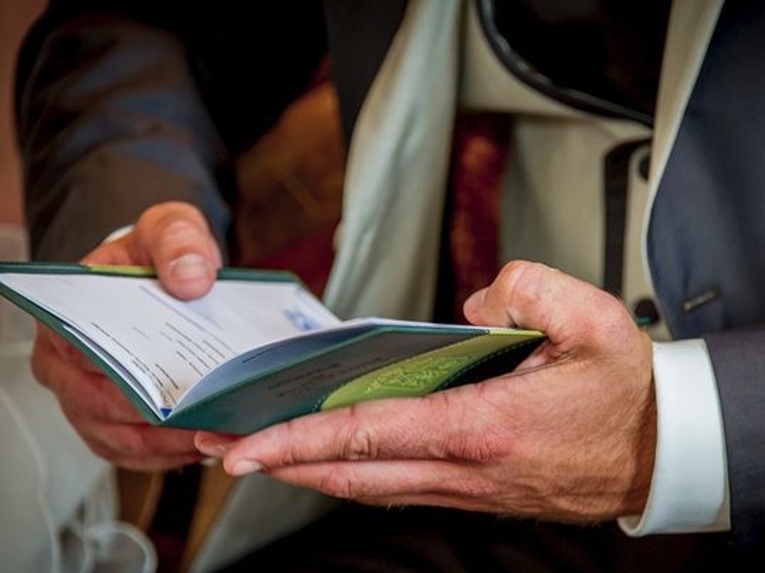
1. What is the real-world size of the white dress shirt cuff at <686, 447> at its longest? In cm, please.
about 7.8 centimeters
2. Say the depth of the white dress shirt cuff at <686, 447>. In cm, please.
about 56.7 centimeters
